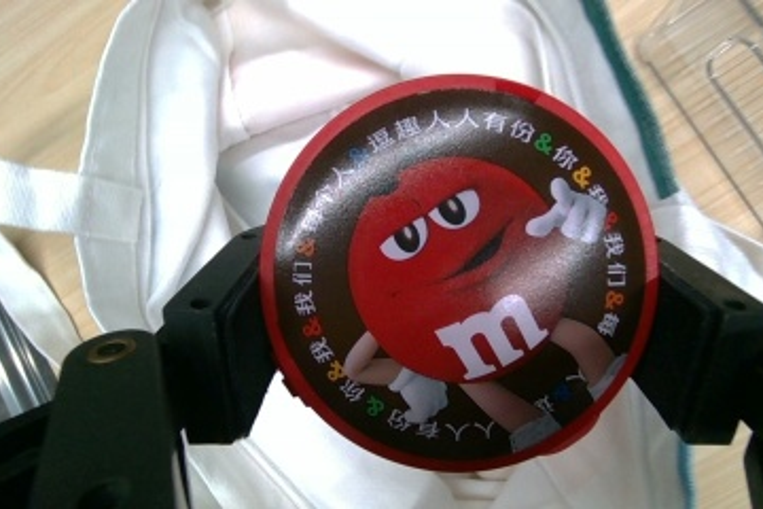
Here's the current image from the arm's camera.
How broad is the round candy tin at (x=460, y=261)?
6.5 centimeters
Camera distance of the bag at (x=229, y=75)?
23.9 centimeters
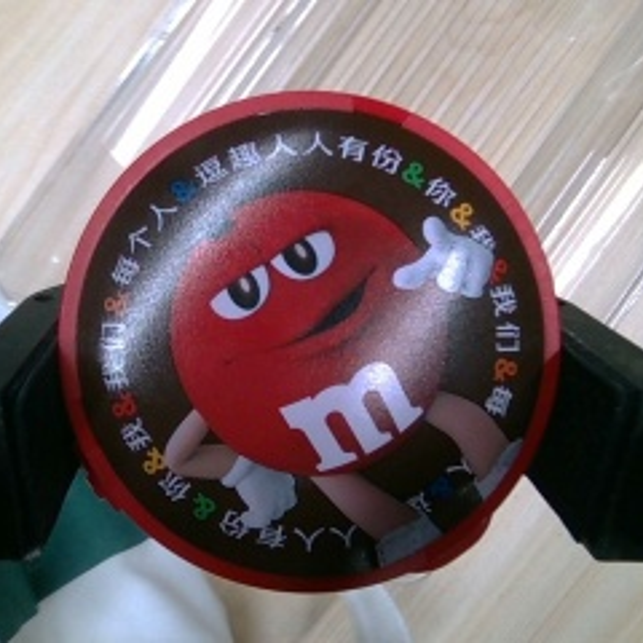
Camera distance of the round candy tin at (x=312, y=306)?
7.4 centimeters
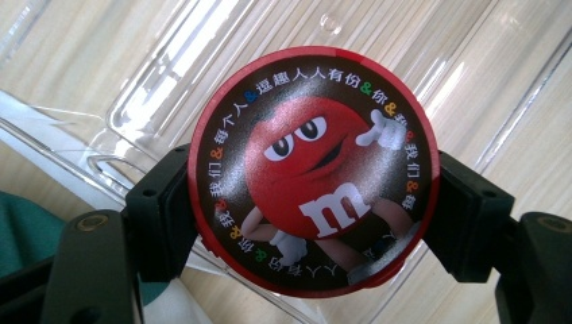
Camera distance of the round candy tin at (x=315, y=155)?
7.3 centimeters
